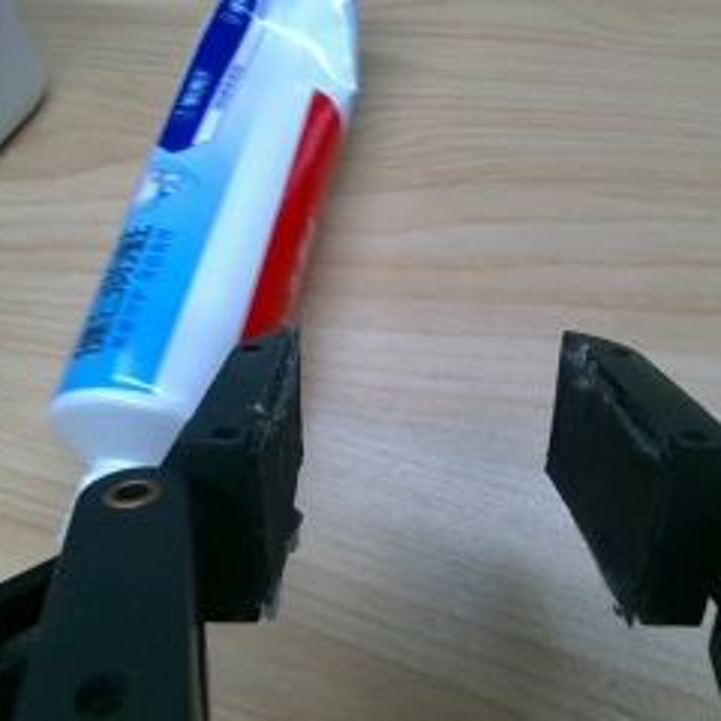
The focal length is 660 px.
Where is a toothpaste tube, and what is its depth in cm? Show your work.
Position in the image: (199, 280)
Edge pixels: (131, 209), (299, 276)
Apparent size = √((299 − 131)² + (276 − 209)²) = 181 px
Actual size ≈ 3.8 cm
Depth = focal length × actual size ÷ apparent size = 660 × 3.8 ÷ 181 = 13.9 cm
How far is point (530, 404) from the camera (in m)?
0.148
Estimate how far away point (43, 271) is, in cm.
18.0
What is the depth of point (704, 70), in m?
0.212
